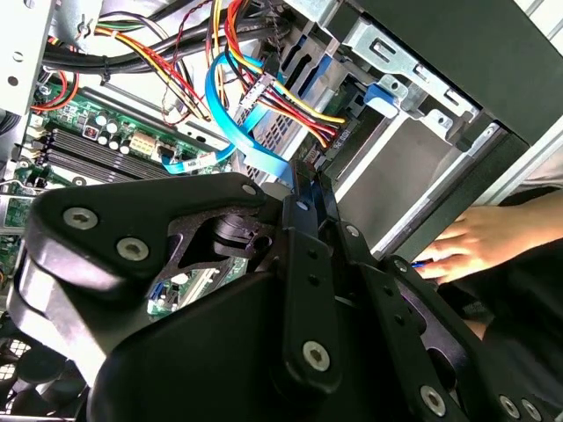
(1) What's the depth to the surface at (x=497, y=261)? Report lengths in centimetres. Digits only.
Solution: 45.0
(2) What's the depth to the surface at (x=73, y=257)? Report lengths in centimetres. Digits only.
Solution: 6.4
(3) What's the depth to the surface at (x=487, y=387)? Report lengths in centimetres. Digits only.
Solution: 8.3
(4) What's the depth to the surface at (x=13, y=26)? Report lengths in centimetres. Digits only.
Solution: 12.3
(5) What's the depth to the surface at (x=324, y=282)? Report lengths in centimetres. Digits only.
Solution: 8.5
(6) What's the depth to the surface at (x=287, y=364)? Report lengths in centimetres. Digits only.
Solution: 6.1
